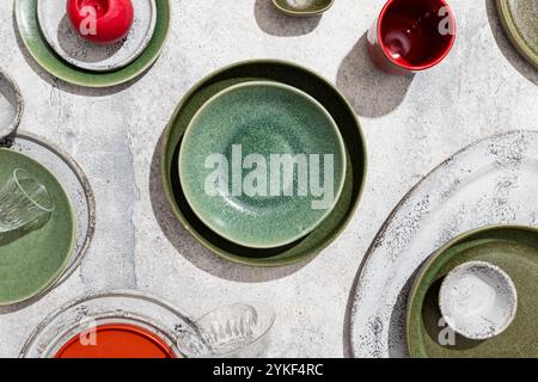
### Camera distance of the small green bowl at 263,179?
112 cm.

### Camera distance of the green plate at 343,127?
111 cm.

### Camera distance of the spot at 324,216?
109 cm.

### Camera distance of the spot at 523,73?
115 cm.

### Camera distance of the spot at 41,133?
112 cm.

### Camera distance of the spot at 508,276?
111 cm.

